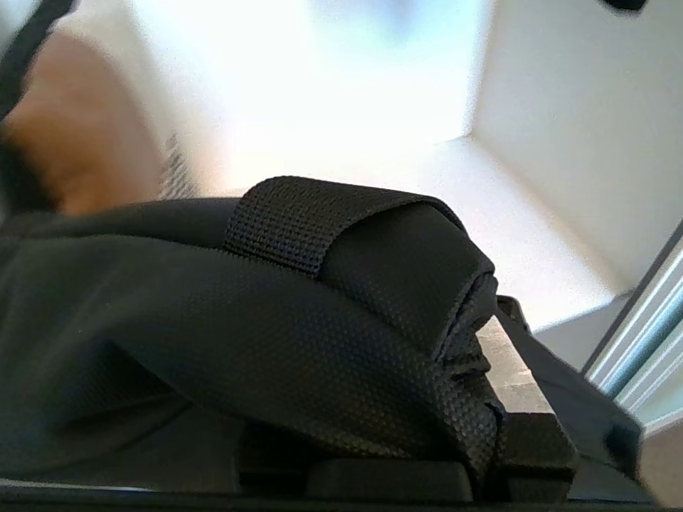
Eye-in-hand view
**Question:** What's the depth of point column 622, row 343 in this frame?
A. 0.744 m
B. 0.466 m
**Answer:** A.

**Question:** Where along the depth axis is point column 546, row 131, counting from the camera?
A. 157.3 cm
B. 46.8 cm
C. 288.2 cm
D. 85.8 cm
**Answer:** D.

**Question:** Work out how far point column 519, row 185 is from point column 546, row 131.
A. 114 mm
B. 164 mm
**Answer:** A.

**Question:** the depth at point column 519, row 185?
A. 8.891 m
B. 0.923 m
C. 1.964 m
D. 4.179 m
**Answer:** B.

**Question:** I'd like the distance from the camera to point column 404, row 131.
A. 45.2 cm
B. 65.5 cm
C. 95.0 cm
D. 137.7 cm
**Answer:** C.

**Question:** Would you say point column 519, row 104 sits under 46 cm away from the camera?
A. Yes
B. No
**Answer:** B.

